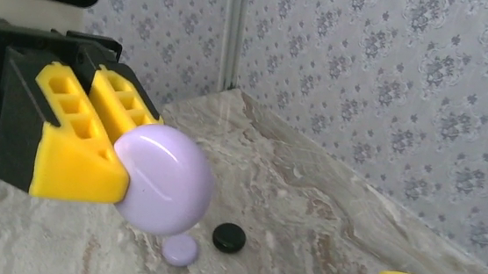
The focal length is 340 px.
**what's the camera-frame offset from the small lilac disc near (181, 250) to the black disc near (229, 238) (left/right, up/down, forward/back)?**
68 millimeters to the right, 12 millimeters up, 22 millimeters forward

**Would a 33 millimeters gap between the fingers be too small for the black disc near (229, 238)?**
yep

